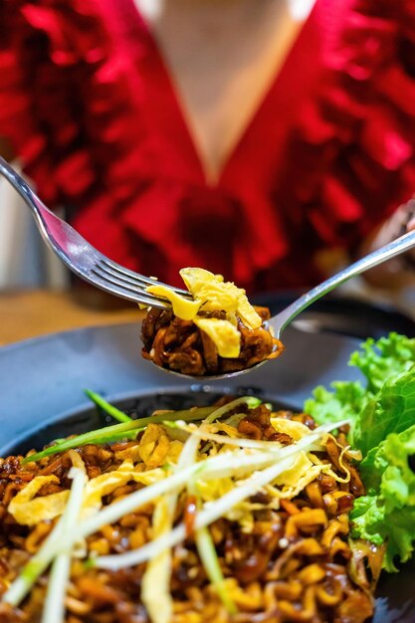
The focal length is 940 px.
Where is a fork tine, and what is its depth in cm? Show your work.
Pixel: (136, 277)
Opposite edges: (101, 264), (191, 297)
Size in pixels = sqrt((191 - 101)^2 + (297 - 264)^2) = 96 px
Actual size ≈ 4.1 cm
Depth = focal length * actual size / size in pixels = 940 * 4.1 / 96 = 40.1 cm
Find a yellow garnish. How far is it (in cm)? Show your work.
Pixel: (212, 302)
Opposite edges: (154, 285), (253, 328)
Size in pixels = sqrt((253 - 154)^2 + (328 - 285)^2) = 108 px
Actual size ≈ 4.4 cm
Depth = focal length * actual size / size in pixels = 940 * 4.4 / 108 = 38.3 cm
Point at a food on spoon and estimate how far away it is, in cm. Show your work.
Pixel: (207, 328)
Opposite edges: (143, 321), (280, 341)
Size in pixels = sqrt((280 - 143)^2 + (341 - 321)^2) = 138 px
Actual size ≈ 5.6 cm
Depth = focal length * actual size / size in pixels = 940 * 5.6 / 138 = 38.1 cm
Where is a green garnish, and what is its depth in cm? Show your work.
Pixel: (121, 431)
Opposite edges: (22, 461), (215, 407)
Size in pixels = sqrt((215 - 22)^2 + (461 - 407)^2) = 200 px
Actual size ≈ 8.6 cm
Depth = focal length * actual size / size in pixels = 940 * 8.6 / 200 = 40.4 cm
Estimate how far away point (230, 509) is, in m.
0.353
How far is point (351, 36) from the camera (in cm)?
60.0
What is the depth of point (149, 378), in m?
0.507
